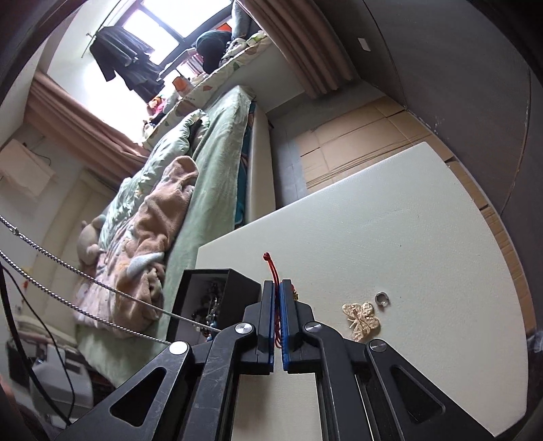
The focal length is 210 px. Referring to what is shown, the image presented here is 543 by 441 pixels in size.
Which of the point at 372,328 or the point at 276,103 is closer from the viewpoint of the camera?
the point at 372,328

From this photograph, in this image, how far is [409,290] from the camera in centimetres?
15.5

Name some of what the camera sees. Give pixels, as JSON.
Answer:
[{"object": "red cord bracelet", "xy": [275, 276]}]

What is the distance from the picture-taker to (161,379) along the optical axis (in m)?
0.05

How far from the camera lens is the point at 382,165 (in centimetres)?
24.3

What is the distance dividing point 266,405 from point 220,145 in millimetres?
735

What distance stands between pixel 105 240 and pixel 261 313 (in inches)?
56.81

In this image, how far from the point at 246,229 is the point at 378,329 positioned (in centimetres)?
24.7

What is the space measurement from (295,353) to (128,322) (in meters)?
0.47

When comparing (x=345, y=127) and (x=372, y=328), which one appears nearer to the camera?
(x=372, y=328)

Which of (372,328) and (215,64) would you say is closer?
(372,328)

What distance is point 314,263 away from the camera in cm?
23.5

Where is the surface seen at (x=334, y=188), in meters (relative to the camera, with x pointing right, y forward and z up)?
(0.085, 0.276, 0.045)

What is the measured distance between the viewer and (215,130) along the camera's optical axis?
84.2cm

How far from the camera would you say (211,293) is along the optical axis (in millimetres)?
274

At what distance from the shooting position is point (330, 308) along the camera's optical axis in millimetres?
194

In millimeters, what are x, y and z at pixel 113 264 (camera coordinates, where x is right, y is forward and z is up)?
(-537, 549, -138)

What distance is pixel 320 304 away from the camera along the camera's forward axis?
20.4 centimetres
